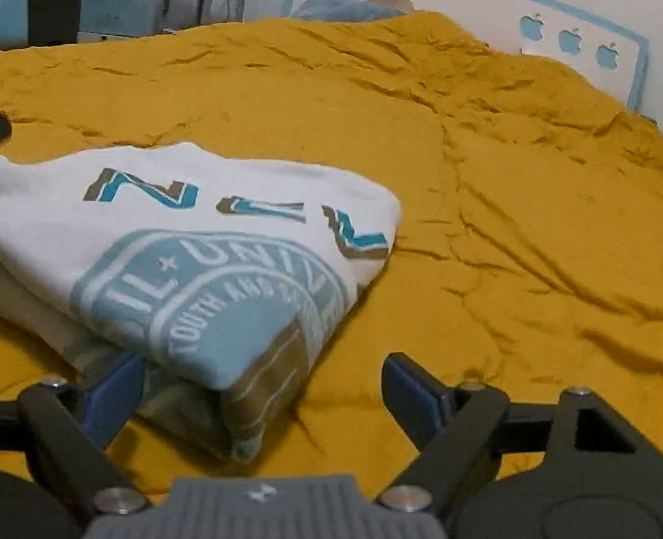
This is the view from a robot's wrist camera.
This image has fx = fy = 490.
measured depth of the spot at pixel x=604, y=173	86 cm
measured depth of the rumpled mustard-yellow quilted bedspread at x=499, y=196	57 cm
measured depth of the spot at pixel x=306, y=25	131 cm
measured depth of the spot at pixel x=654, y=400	27 cm
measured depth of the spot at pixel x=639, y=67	153 cm
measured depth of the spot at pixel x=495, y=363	28 cm
